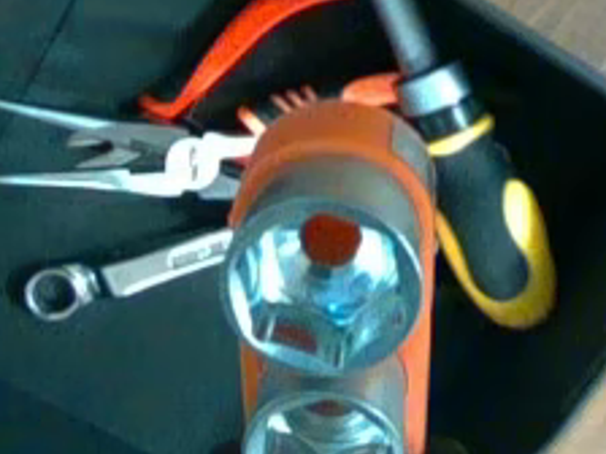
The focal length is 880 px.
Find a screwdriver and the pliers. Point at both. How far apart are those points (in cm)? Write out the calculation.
Screwdriver: at (491, 214), depth ~ 25.3 cm
Pliers: at (160, 160), depth ~ 27.1 cm
Offset in the image plane ~ 10.0 cm
Depth offset = 27.1 - 25.3 = 1.8 cm
Straight-line distance = sqrt(offset in the image plane**2 + depth offset**2) = sqrt(10.0**2 + 1.8**2) = 10.2 cm
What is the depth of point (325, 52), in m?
0.283
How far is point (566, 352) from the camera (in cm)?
25.6
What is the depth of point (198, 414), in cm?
31.6
